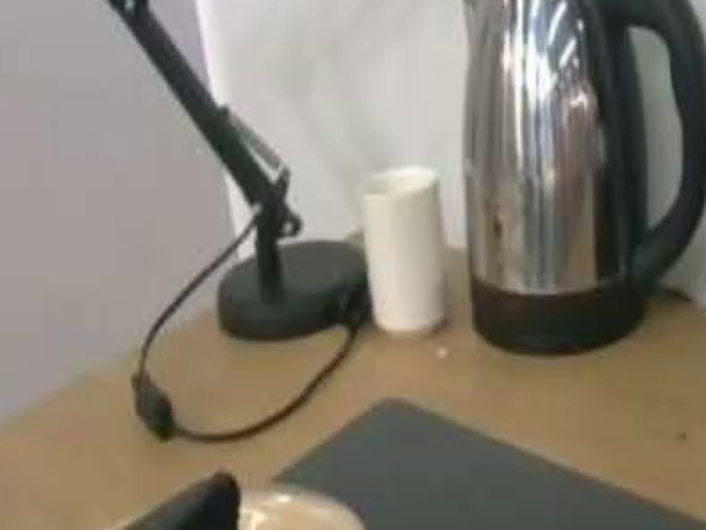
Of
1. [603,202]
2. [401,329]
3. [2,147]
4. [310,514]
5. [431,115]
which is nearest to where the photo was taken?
[310,514]

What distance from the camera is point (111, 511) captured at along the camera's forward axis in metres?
0.619

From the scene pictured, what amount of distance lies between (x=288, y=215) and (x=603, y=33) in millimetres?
325

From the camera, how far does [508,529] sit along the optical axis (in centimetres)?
51.4

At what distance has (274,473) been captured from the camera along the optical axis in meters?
0.616

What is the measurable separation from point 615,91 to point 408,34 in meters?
0.328

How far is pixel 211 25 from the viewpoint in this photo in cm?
120.3

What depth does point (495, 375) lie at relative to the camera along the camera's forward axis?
2.232 ft

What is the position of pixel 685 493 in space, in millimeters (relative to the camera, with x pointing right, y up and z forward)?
(206, -106, 507)

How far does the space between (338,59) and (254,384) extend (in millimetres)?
388

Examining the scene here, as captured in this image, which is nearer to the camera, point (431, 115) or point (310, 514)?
point (310, 514)

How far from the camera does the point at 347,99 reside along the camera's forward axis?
1040mm

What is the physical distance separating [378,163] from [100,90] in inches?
15.14

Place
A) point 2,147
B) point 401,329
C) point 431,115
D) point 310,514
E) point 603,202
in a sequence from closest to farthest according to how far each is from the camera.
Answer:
point 310,514
point 603,202
point 401,329
point 431,115
point 2,147

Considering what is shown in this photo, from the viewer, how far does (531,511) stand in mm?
523

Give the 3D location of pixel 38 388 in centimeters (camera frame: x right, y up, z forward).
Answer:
(-39.7, -12.5, 120.5)

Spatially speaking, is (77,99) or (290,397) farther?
(77,99)

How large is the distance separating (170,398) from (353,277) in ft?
0.609

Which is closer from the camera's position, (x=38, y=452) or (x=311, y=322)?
(x=38, y=452)

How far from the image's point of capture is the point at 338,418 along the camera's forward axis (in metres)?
0.664

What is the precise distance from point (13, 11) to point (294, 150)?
0.340m

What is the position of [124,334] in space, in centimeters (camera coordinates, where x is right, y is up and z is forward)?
(-30.0, -7.5, 124.4)

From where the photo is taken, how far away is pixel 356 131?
3.418ft
